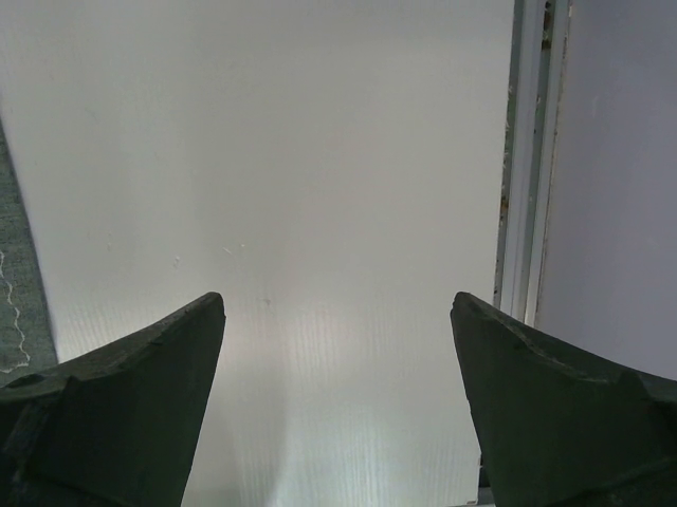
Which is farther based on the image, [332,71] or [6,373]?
[6,373]

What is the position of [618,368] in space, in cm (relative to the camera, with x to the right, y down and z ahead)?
(5.6, 2.3, 8.2)

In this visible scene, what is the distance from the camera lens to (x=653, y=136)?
0.800 feet

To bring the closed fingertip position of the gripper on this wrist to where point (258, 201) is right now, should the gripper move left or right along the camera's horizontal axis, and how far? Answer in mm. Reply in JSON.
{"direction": "left", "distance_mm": 57}

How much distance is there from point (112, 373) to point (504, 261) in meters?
0.322

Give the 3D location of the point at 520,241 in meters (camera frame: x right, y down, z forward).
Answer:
(0.158, -0.011, 0.362)

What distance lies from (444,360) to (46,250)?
1.022ft

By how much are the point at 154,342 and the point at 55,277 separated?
0.255 metres

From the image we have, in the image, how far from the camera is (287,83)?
271 millimetres

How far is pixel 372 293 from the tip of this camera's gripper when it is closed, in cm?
17.1

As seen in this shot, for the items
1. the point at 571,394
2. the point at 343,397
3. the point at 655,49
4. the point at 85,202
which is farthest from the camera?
the point at 343,397

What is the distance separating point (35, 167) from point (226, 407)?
223mm

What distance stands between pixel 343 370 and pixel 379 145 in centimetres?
17.8

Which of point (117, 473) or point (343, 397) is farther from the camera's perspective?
point (343, 397)

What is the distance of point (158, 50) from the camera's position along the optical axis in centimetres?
25.8

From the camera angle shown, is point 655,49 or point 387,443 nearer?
point 655,49

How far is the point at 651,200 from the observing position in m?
0.249

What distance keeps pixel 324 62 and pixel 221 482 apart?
34.9 cm

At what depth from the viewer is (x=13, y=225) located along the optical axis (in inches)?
11.04

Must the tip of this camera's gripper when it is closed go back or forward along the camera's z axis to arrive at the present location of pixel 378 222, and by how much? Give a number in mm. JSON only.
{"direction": "forward", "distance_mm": 153}

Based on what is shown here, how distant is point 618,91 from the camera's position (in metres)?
0.272

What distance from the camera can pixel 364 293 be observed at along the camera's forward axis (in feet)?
1.042

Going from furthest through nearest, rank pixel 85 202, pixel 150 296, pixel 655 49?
pixel 150 296 → pixel 85 202 → pixel 655 49

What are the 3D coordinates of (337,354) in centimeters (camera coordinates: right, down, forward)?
(-0.3, 8.1, 33.1)

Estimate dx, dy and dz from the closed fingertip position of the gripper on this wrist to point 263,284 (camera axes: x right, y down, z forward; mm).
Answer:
(-56, 6, 159)

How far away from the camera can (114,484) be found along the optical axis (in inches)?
3.04

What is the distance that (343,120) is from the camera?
0.280 m
